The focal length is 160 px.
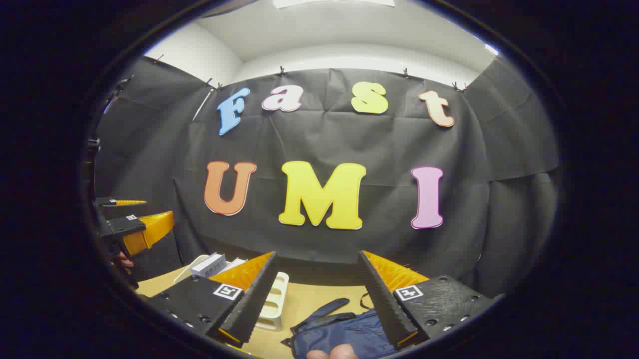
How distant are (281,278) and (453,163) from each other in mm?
932

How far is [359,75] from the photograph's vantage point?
2.369ft

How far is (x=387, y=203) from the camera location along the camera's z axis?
63.6 centimetres

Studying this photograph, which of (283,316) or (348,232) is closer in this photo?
(283,316)

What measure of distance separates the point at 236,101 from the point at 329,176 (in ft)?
2.690

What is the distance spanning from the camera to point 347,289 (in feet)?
2.181

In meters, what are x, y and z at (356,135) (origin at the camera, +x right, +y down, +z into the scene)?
(0.181, -0.311, 0.699)

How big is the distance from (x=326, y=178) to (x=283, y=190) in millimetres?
198

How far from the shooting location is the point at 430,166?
617mm

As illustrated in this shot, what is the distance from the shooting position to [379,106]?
69.3 centimetres

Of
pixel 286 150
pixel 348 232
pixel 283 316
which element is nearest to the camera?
pixel 283 316

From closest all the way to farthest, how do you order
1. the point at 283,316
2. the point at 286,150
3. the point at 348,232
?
the point at 283,316 < the point at 348,232 < the point at 286,150

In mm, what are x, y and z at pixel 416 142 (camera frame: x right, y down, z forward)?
(474, -284, 644)

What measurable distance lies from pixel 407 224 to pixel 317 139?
1.924 feet

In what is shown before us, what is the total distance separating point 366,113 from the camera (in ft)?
2.297

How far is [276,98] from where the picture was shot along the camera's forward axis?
30.56 inches

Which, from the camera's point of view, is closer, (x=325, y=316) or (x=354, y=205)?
(x=325, y=316)

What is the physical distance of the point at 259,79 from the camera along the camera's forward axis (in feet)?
2.594

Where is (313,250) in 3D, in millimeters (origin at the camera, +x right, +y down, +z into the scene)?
(-15, 268, 670)

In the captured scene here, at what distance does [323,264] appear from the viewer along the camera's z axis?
0.656m

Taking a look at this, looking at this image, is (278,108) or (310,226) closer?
(310,226)

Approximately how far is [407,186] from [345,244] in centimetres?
38.4

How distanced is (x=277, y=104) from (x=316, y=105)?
218 millimetres
